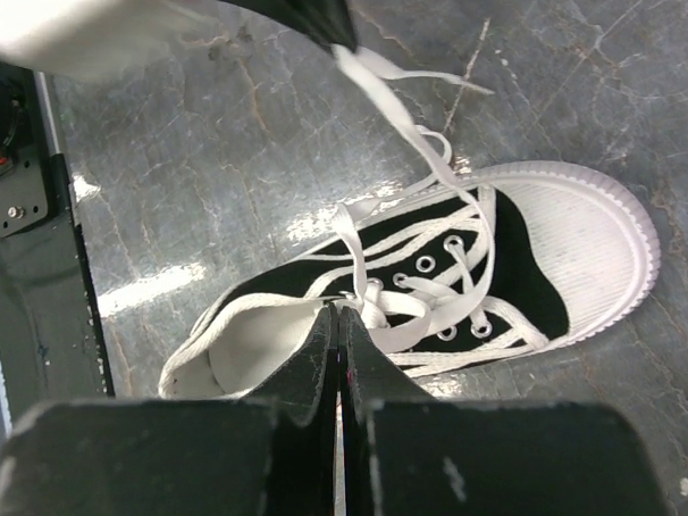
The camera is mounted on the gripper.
range to the shoe located at (576, 246): 0.19 m.
nearer the camera, the spot at (207, 188) or the spot at (437, 138): The spot at (437, 138).
the spot at (268, 174) z distance from camera: 0.29 m.
